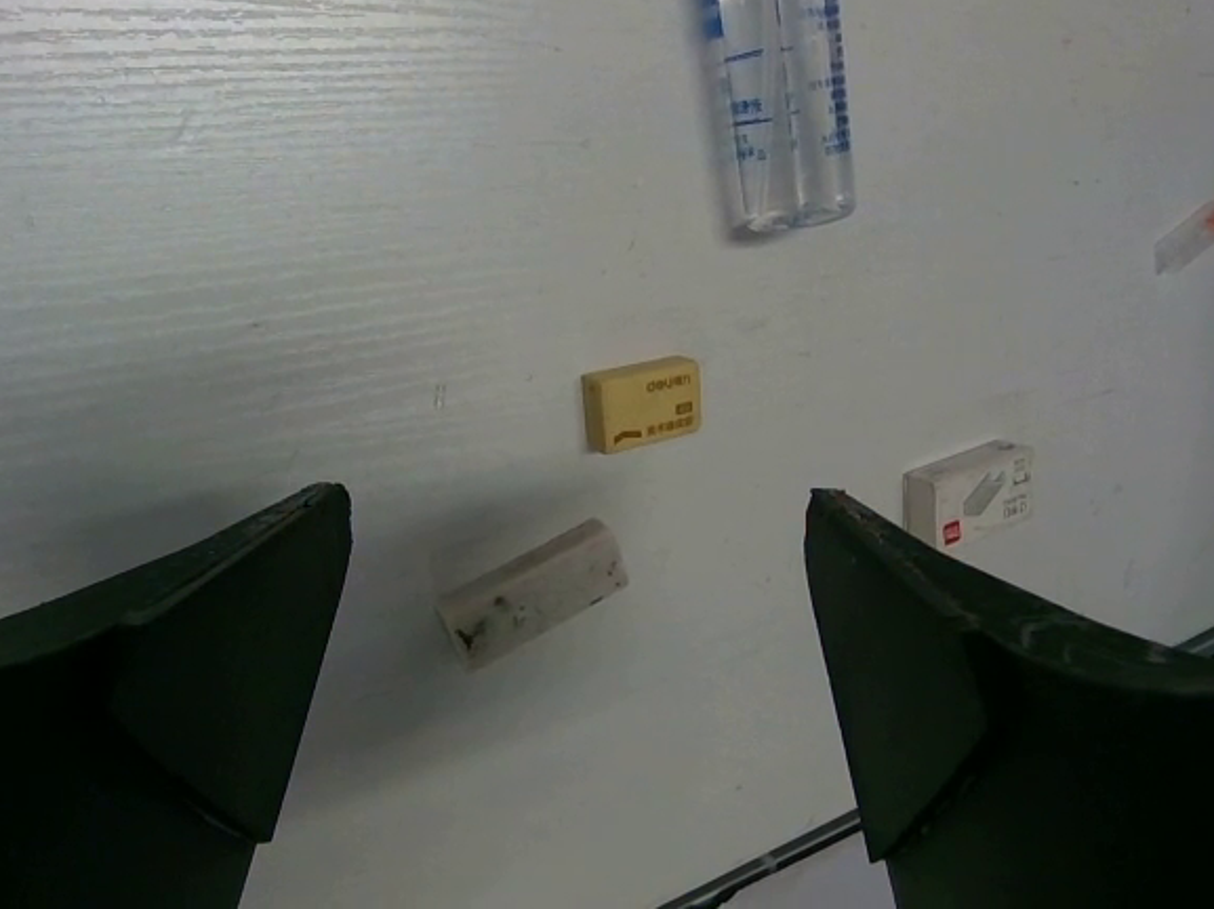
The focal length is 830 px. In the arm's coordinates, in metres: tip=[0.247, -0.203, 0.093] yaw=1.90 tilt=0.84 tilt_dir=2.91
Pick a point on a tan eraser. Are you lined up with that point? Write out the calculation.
Tan eraser: pixel (642, 405)
Where the gripper would land if it went straight down: (429, 422)
Gap right in the picture ≈ 0.057 m
Gap up in the picture ≈ 0.001 m
Picture right, in the arm's axes = (cos(yaw), sin(yaw)) = (cos(1.90), sin(1.90)) = (-0.323, 0.946)
Picture up, in the arm's axes = (-sin(yaw), cos(yaw)) = (-0.946, -0.323)
Move = gap right × picture right + gap up × picture up = 0.057 × (-0.323, 0.946) + 0.001 × (-0.946, -0.323) = (-0.019, 0.054) m
Goal = tip + move = (0.247, -0.203) + (-0.019, 0.054) = (0.228, -0.149) m
Distance to move = √((-0.019)² + 0.054²) = 0.057 m
Lined up (within 0.02 m)? 0.057 ≥ 0.02, so no
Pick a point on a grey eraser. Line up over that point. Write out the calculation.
Grey eraser: pixel (535, 590)
Where the gripper would land if it went straight down: (429, 422)
Gap right in the picture ≈ 0.025 m
Gap up in the picture ≈ -0.050 m
Picture right, in the arm's axes = (cos(yaw), sin(yaw)) = (cos(1.90), sin(1.90)) = (-0.323, 0.946)
Picture up, in the arm's axes = (-sin(yaw), cos(yaw)) = (-0.946, -0.323)
Move = gap right × picture right + gap up × picture up = 0.025 × (-0.323, 0.946) + (-0.050) × (-0.946, -0.323) = (0.039, 0.040) m
Goal = tip + move = (0.247, -0.203) + (0.039, 0.040) = (0.286, -0.163) m
Distance to move = √(0.039² + 0.040²) = 0.056 m
Lined up already (within 0.02 m)? 0.056 ≥ 0.02, so no
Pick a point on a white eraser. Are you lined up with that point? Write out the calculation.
White eraser: pixel (970, 493)
Where the gripper would land if it went straight down: (429, 422)
Gap right in the picture ≈ 0.200 m
Gap up in the picture ≈ -0.047 m
Picture right, in the arm's axes = (cos(yaw), sin(yaw)) = (cos(1.90), sin(1.90)) = (-0.323, 0.946)
Picture up, in the arm's axes = (-sin(yaw), cos(yaw)) = (-0.946, -0.323)
Move = gap right × picture right + gap up × picture up = 0.200 × (-0.323, 0.946) + (-0.047) × (-0.946, -0.323) = (-0.020, 0.204) m
Goal = tip + move = (0.247, -0.203) + (-0.020, 0.204) = (0.227, 0.001) m
Distance to move = √((-0.020)² + 0.204²) = 0.205 m
Lined up (within 0.02 m)? 0.205 ≥ 0.02, so no
